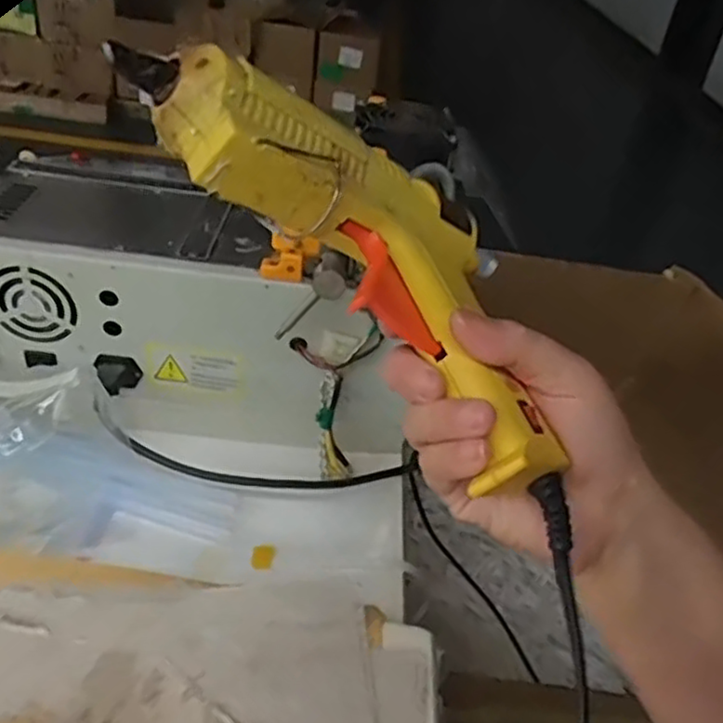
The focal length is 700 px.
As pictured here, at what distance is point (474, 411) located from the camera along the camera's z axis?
25.0 centimetres

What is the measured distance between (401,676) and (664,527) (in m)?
0.197

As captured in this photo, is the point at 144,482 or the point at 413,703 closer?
the point at 413,703

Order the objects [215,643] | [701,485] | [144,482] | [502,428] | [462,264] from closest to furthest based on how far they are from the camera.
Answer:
1. [502,428]
2. [462,264]
3. [215,643]
4. [144,482]
5. [701,485]

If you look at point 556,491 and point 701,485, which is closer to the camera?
point 556,491

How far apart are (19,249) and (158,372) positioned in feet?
0.484

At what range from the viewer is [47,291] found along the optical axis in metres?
0.567

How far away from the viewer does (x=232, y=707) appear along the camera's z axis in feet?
1.258

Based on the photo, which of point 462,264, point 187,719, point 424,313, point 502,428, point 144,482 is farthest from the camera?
point 144,482

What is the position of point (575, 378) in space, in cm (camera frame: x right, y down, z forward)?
(8.2, 0.7, 26.8)

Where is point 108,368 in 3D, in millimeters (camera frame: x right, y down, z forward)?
(-216, 6, 598)

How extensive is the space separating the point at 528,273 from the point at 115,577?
92.2 cm

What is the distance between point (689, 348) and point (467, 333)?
1028 millimetres

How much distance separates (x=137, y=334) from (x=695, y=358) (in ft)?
3.138

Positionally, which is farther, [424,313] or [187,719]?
[187,719]

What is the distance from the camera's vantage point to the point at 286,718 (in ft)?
1.255

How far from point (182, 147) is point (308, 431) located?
410mm

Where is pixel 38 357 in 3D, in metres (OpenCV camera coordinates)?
(-0.280, -0.004, 0.609)

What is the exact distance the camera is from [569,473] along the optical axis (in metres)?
0.275

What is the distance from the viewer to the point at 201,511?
57.7cm

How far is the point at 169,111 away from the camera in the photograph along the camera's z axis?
0.241 m

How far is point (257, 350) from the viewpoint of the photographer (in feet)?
1.937

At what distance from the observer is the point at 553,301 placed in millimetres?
1231
